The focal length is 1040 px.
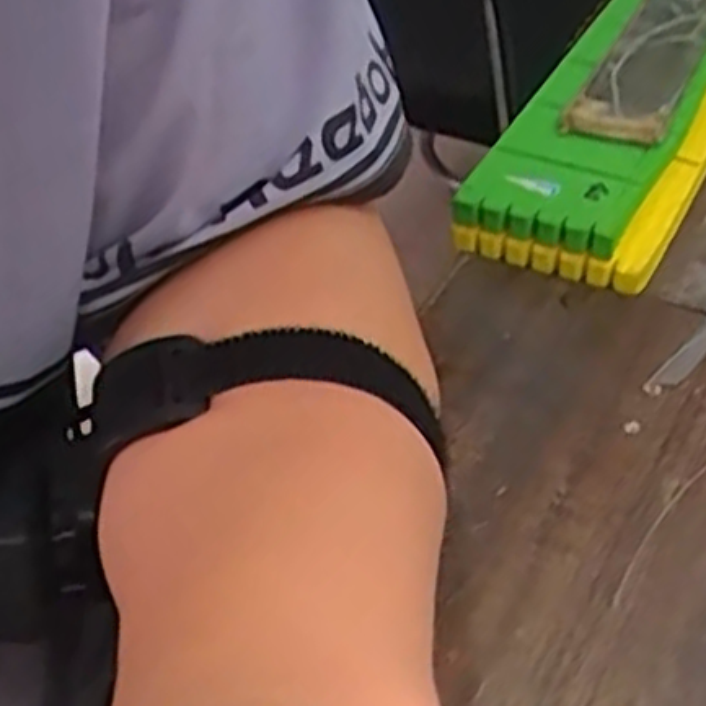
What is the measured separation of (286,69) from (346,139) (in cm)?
2.5

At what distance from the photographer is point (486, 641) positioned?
288 mm

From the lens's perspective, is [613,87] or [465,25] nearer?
[613,87]

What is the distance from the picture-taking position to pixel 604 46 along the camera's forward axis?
1.579 ft

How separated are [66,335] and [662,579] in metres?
0.187

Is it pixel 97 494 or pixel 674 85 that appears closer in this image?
pixel 97 494

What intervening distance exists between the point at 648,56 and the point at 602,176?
97 millimetres

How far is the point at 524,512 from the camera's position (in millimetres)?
317

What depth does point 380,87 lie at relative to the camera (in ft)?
1.091

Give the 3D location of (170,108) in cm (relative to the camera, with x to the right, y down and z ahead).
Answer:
(-4.7, -6.3, 28.0)

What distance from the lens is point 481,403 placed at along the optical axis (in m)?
0.352

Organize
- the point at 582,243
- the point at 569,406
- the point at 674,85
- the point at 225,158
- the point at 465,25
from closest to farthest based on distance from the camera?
the point at 225,158, the point at 569,406, the point at 582,243, the point at 674,85, the point at 465,25

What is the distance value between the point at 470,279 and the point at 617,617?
0.166 m

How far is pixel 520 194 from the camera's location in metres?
0.408

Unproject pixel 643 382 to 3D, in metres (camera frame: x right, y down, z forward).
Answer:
(0.102, 0.010, 0.360)

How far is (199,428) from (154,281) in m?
0.075

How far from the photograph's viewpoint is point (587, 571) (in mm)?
300

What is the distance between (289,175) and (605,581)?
0.487 ft

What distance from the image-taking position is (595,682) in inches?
10.74

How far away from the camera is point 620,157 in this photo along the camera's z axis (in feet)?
1.382

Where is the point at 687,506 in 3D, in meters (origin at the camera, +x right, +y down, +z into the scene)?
(0.105, 0.048, 0.318)

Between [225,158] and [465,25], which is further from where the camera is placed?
[465,25]

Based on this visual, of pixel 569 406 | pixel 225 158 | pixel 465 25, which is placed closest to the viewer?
pixel 225 158
